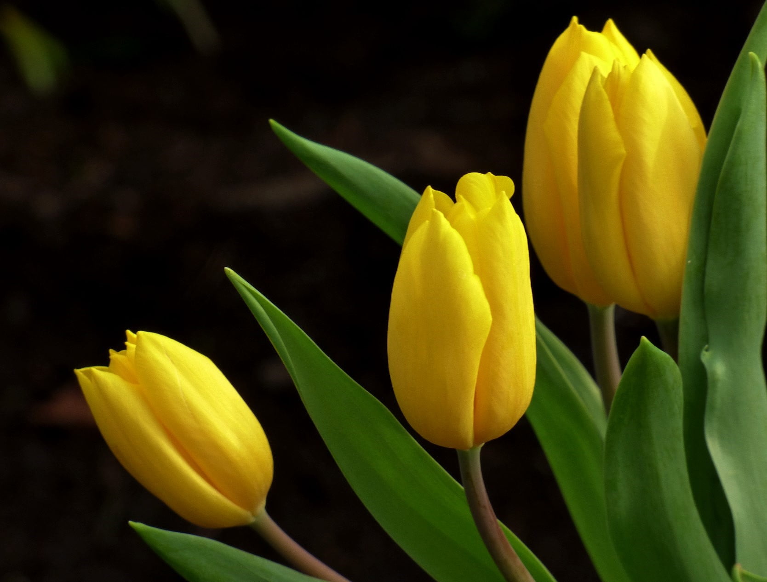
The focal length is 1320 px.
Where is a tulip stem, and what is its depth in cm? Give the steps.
Location: (604, 350)
Edge pixels: (599, 307), (609, 411)
Apparent size = sqrt((609 - 599)^2 + (411 - 307)^2) = 104 px
Real size: about 2.4 cm
Depth = focal length * real size / apparent size = 1320 * 2.4 / 104 = 30.5 cm
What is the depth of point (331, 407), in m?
0.28
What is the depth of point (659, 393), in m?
0.25
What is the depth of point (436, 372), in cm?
24.2
